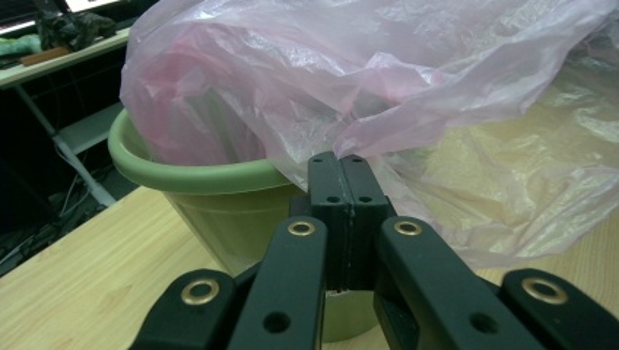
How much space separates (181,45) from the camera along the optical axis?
5.62 inches

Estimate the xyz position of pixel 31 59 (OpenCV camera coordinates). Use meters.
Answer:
(-1.050, -0.439, 1.191)

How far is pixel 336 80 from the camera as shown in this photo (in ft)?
0.379

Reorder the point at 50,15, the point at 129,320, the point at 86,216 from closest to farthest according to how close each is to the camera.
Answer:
the point at 129,320
the point at 50,15
the point at 86,216

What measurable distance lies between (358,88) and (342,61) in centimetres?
1.4

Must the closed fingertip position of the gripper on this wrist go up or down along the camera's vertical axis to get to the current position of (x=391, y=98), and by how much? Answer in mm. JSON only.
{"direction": "up", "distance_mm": 33}

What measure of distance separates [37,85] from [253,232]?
189.8 cm

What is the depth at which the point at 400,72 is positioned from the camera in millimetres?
110

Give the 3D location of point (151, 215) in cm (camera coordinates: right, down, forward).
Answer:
(-22.3, 5.8, 44.7)

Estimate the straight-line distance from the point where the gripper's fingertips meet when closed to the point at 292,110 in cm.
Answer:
3.8

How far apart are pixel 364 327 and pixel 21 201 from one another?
5.595ft

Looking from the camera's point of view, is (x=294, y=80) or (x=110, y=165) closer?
(x=294, y=80)

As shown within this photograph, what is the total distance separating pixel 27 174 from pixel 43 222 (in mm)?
338

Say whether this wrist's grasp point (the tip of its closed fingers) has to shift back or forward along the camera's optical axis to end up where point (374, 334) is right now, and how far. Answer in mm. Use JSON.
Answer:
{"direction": "forward", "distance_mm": 144}

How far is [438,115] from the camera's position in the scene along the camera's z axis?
10.0 cm

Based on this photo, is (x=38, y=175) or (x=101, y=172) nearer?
(x=38, y=175)

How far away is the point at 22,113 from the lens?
1473mm

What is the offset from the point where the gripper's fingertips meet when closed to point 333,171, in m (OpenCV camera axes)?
(-0.003, -0.008, -0.012)

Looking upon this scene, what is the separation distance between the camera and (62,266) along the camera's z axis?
1.299 ft

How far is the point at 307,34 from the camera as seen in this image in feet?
0.426

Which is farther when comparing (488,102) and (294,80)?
(294,80)

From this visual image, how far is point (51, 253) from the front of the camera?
1.380ft

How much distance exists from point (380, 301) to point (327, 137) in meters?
0.061

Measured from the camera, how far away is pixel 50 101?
5.199 feet

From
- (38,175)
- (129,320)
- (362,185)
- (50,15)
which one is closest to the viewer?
(362,185)

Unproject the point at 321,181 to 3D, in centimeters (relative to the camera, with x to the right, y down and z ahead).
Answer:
(0.4, 0.2, 9.4)

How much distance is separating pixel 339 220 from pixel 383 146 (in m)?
0.037
